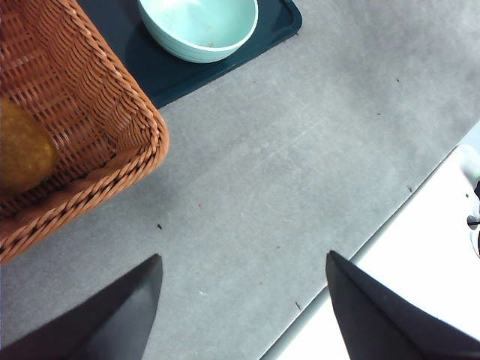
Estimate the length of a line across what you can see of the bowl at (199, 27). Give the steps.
Actual size ≈ 10.1 cm
Edge pixels: (148, 31), (253, 31)
Size in pixels = 253 - 148 = 105 px
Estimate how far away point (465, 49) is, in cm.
57.4
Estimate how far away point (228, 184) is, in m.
0.350
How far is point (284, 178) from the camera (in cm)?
37.6
